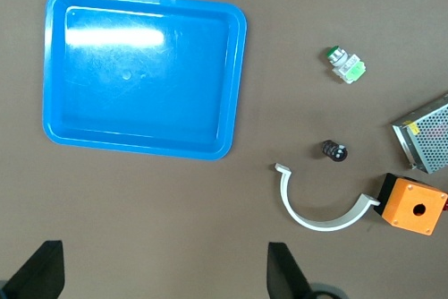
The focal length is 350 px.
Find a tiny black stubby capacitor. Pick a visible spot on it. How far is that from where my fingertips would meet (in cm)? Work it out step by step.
Where the fingertips would meet: pixel (165, 262), depth ~ 16.4 cm
Tiny black stubby capacitor: pixel (336, 151), depth ~ 58.3 cm
Ahead = object depth - fingertip depth = 58.3 - 16.4 = 41.9 cm
Right of the fingertips ~ 26.3 cm
Down from the fingertips ~ -2.7 cm
Distance = sqrt(ahead**2 + right**2 + down**2) = sqrt(41.9**2 + 26.3**2 + (-2.7)**2) = 49.5 cm
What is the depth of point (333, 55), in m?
0.570
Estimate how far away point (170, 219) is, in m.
0.660
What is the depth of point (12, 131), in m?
0.636
